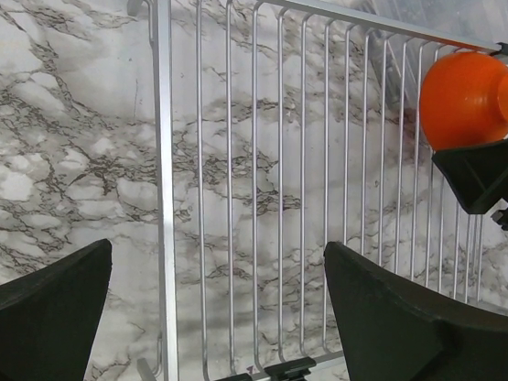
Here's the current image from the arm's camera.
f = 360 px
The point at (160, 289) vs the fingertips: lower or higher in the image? lower
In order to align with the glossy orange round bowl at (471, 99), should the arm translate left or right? right
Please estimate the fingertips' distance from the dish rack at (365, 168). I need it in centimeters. 30
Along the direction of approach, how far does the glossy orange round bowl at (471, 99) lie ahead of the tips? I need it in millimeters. 205
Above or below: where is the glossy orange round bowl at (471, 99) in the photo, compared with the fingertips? above
